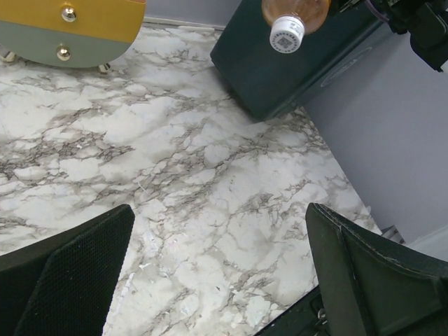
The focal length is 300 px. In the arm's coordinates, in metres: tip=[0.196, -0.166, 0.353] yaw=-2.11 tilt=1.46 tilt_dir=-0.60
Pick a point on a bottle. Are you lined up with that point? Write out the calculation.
Bottle: at (295, 17)
Spot straight below the gripper: (102, 308)
Error right in the picture ≈ 0.073 m
Error up in the picture ≈ 0.214 m
Picture right, in the arm's axes = (cos(yaw), sin(yaw)) = (cos(-2.11), sin(-2.11)) = (-0.513, -0.858)
Picture up, in the arm's axes = (-sin(yaw), cos(yaw)) = (0.858, -0.513)
Move = error right * picture right + error up * picture up = 0.073 * (-0.513, -0.858) + 0.214 * (0.858, -0.513) = (0.146, -0.172) m
Target = tip + move = (0.196, -0.166) + (0.146, -0.172) = (0.342, -0.338) m
Length of the move = sqrt(0.146^2 + (-0.172)^2) = 0.226 m
Lined up (within 0.02 m)? 0.226 >= 0.02, so no
